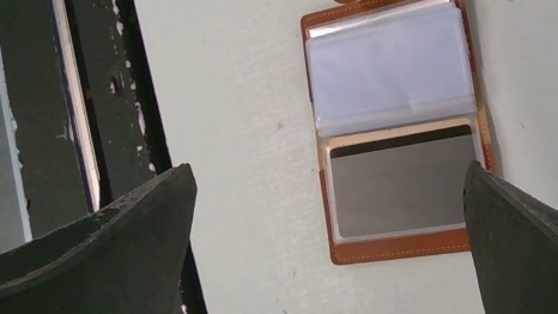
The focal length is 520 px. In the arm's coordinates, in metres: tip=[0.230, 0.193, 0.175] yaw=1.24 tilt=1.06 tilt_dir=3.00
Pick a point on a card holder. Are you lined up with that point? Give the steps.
Card holder: at (393, 77)
Going straight down, the gripper lands at: (416, 184)
Error right in the image ≈ -0.011 m
Error up in the image ≈ 0.064 m
Image right, in the arm's axes = (cos(yaw), sin(yaw)) = (cos(1.24), sin(1.24)) = (0.325, 0.946)
Image up, in the arm's axes = (-sin(yaw), cos(yaw)) = (-0.946, 0.325)
Move = error right × image right + error up × image up = -0.011 × (0.325, 0.946) + 0.064 × (-0.946, 0.325) = (-0.064, 0.010) m
New position = tip + move = (0.230, 0.193) + (-0.064, 0.010) = (0.166, 0.203) m
Length of the move = √((-0.064)² + 0.010²) = 0.065 m
Lined up (within 0.02 m)? 0.065 ≥ 0.02, so no
